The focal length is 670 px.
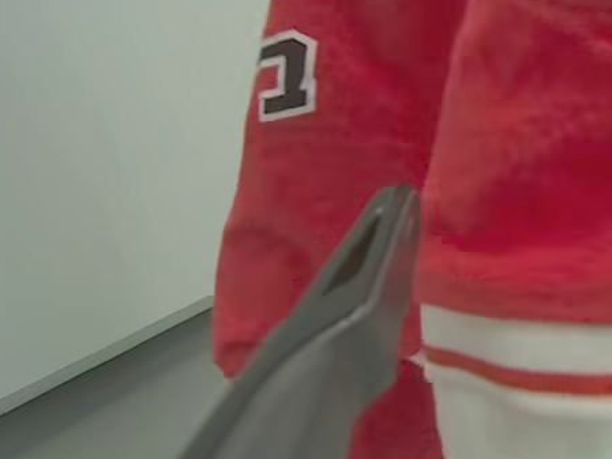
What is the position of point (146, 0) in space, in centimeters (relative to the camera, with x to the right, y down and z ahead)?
(-13.7, -20.5, 66.1)

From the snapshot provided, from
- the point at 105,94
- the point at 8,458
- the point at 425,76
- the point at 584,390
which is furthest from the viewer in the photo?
the point at 8,458

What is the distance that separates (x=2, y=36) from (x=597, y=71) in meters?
0.586

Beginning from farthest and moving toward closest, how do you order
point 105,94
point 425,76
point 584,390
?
point 105,94 → point 425,76 → point 584,390

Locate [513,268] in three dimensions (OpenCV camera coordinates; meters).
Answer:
(0.035, 0.007, 0.114)

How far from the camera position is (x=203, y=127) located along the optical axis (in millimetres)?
758

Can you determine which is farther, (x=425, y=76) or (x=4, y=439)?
(x=4, y=439)

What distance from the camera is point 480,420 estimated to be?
119 millimetres

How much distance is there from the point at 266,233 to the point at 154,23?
535mm

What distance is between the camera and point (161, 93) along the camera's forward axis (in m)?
0.711

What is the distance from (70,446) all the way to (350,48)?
0.760 metres

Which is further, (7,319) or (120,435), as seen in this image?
(120,435)

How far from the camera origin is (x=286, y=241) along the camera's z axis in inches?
7.38

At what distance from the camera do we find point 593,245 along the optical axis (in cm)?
10.9

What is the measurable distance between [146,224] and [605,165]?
0.694 m

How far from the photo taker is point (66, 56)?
2.096 feet

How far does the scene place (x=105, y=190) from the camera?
0.720m

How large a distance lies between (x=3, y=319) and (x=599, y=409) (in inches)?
26.71

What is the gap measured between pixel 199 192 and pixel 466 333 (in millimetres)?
692

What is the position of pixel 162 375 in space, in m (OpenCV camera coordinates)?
(-0.166, 0.178, 0.919)

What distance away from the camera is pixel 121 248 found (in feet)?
2.496

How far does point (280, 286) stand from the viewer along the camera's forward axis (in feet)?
0.618

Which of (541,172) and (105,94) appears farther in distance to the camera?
(105,94)
